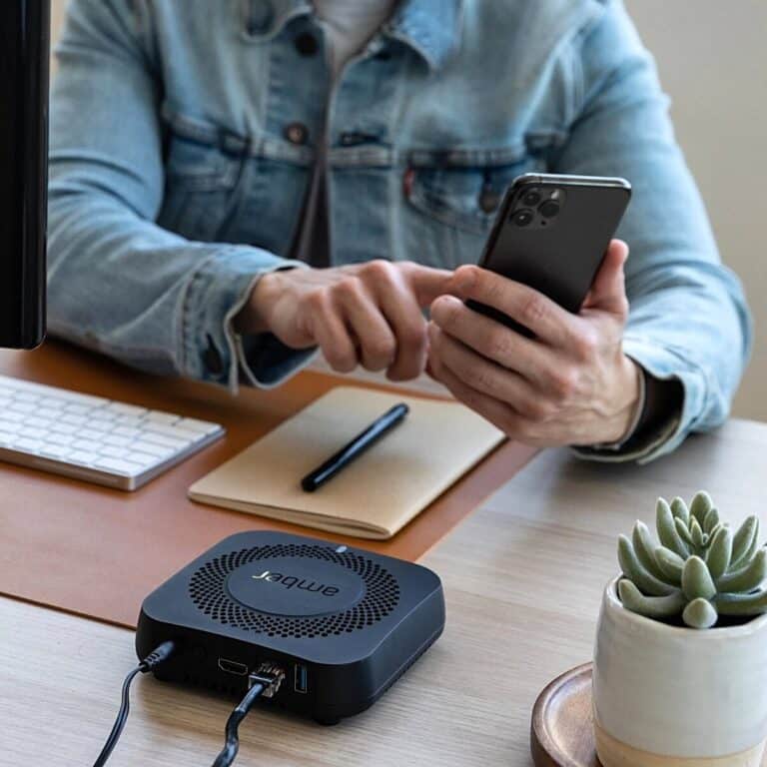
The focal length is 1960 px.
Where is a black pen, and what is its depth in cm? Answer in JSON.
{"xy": [355, 448], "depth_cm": 130.2}
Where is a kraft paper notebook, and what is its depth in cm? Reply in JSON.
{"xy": [369, 476], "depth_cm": 127.0}
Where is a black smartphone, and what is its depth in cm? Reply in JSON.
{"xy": [554, 236], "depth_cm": 122.6}
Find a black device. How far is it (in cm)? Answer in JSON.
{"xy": [295, 621], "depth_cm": 102.3}
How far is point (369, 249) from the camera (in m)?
1.71
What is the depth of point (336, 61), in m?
1.68
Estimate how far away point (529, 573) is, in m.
1.16
